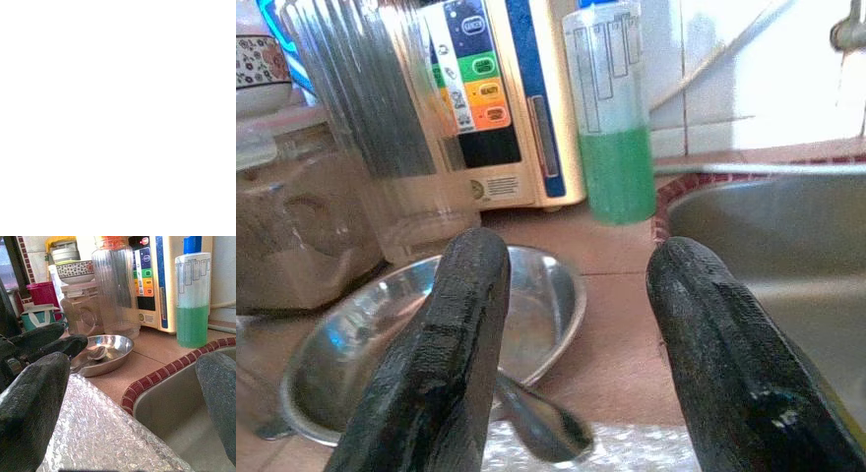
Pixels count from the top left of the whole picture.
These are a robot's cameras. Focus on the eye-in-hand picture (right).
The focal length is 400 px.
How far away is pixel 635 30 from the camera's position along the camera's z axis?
0.294m

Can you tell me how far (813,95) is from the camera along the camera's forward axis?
1.457 ft

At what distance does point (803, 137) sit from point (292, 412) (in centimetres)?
54.1

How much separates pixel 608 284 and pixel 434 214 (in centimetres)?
18.0

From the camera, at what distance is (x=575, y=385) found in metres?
0.195

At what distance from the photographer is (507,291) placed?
9.7 centimetres

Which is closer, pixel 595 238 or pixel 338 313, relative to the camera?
pixel 338 313

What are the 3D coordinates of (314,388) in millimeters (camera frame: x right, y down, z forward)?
(-123, 79, 202)

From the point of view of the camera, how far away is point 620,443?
148mm

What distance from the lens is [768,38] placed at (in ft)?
1.403

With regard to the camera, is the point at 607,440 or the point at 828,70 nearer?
the point at 607,440

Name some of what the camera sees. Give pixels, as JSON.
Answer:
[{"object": "spoon", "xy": [536, 420]}]

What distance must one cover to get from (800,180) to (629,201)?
197 mm

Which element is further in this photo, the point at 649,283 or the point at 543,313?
the point at 543,313

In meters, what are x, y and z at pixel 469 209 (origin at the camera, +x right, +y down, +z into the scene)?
(-0.078, -0.026, 0.365)

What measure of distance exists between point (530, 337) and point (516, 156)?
179 mm

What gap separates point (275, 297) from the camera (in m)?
0.294

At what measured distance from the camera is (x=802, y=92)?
0.444 metres
